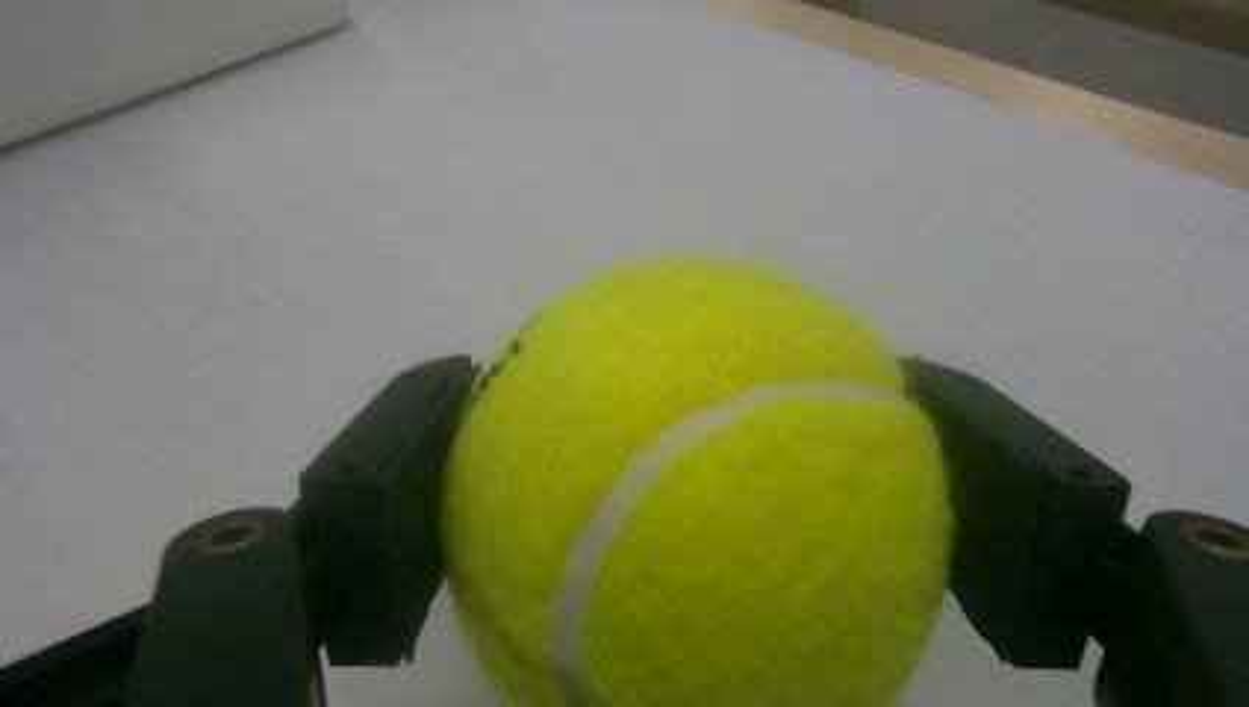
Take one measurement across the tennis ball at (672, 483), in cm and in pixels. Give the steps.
Actual size ≈ 5.9 cm
Opposite edges: (446, 483), (944, 483)
Apparent size = 944 - 446 = 498 px
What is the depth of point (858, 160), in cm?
25.1
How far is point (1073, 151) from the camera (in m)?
0.259
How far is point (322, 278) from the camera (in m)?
0.200
